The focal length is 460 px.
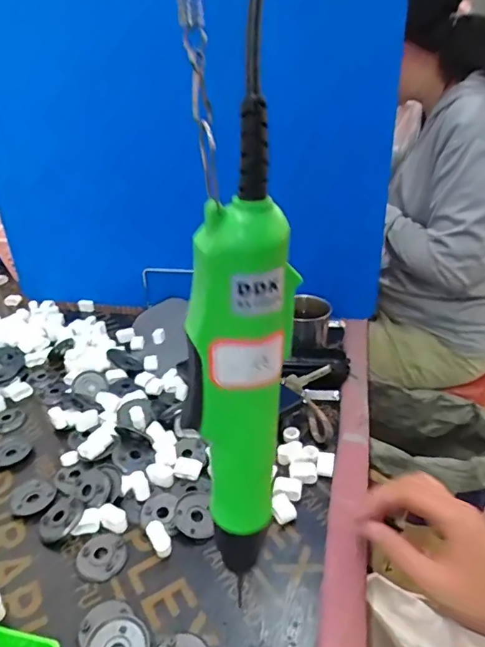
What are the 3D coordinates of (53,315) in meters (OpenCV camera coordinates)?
(-0.305, -0.013, 0.752)

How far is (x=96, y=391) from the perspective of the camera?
573mm

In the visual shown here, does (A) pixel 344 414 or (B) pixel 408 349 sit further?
(B) pixel 408 349

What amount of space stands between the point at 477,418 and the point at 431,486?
0.758 m

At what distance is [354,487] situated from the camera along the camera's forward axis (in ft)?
1.348

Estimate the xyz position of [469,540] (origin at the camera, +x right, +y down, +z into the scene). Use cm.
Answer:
(16.0, 15.2, 32.6)

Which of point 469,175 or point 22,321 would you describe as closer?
point 22,321

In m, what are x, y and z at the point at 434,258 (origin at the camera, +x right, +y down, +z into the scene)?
(0.364, -0.123, 0.883)

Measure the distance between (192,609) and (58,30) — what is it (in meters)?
0.609

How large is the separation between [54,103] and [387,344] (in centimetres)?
79.8

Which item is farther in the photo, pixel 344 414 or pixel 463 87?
pixel 463 87

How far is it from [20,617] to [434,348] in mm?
895

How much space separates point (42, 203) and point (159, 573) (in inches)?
22.86

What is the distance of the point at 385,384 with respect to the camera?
101.5 centimetres

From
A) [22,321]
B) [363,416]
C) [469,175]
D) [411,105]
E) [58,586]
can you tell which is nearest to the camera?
[58,586]

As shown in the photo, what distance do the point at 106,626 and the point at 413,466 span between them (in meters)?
0.616

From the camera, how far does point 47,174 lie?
0.695m

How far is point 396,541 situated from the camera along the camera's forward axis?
0.342 m

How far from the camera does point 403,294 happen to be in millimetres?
1054

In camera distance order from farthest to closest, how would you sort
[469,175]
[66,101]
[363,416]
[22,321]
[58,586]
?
[469,175], [22,321], [66,101], [363,416], [58,586]

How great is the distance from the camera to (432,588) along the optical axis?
1.057 ft

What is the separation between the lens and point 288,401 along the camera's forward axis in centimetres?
50.1

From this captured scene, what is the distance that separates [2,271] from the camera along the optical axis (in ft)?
3.089
